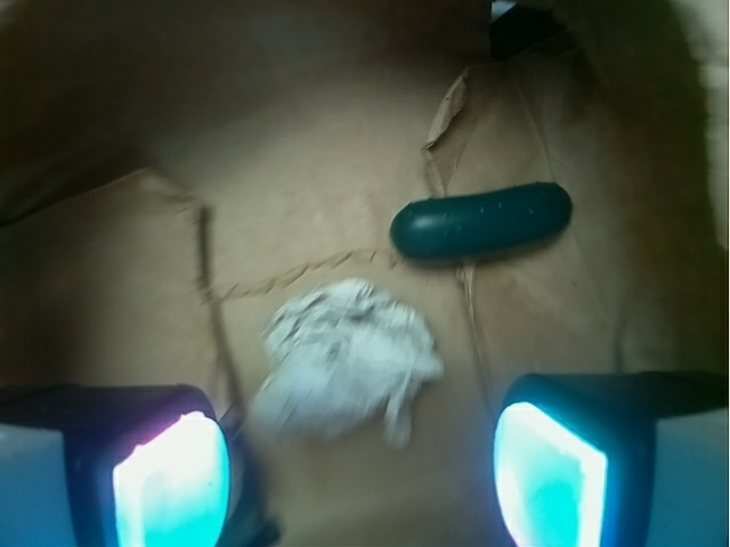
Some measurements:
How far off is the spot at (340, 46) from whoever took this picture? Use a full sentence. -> The spot at (340, 46) appears at a camera distance of 0.150 meters.
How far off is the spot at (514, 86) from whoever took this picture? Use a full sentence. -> The spot at (514, 86) appears at a camera distance of 0.151 meters.
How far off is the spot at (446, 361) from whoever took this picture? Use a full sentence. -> The spot at (446, 361) appears at a camera distance of 0.154 meters.
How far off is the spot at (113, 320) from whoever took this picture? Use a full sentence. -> The spot at (113, 320) appears at a camera distance of 0.155 meters.
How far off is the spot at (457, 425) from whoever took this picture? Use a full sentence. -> The spot at (457, 425) appears at a camera distance of 0.150 meters.
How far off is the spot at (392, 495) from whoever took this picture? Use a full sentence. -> The spot at (392, 495) appears at a camera distance of 0.148 meters.
